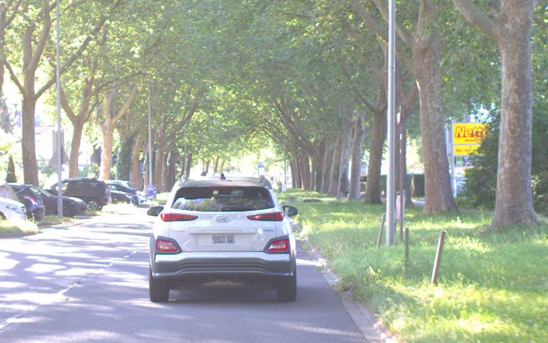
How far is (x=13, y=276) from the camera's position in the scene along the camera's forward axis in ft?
80.0

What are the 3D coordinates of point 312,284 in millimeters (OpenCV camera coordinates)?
(536, 1584, 22693)

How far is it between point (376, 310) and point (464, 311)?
2.80 m

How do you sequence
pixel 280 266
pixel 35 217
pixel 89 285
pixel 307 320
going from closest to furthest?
1. pixel 307 320
2. pixel 280 266
3. pixel 89 285
4. pixel 35 217

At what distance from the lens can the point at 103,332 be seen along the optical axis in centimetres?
1555

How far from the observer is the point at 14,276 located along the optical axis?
2445 centimetres

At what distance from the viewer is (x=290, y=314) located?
59.9ft

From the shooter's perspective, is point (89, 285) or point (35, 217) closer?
point (89, 285)

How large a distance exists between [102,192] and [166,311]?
194 ft

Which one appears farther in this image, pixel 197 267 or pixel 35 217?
pixel 35 217

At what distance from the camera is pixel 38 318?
17.3 m

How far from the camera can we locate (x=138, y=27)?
76554mm

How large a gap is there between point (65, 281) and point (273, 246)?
5559 mm

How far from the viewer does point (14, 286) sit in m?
22.2

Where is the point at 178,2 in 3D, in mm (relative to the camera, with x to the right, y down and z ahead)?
(-4339, -7601, 72890)

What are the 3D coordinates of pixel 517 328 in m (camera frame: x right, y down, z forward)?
(2.05, 1.31, 13.65)

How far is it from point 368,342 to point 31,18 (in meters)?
51.7

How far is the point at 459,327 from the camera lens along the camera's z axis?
14083 mm

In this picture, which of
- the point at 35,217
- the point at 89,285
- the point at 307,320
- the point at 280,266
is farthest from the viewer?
the point at 35,217

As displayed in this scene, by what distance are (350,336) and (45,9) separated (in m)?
51.2

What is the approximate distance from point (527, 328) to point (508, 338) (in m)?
0.80

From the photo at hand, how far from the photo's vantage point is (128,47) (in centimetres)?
7672
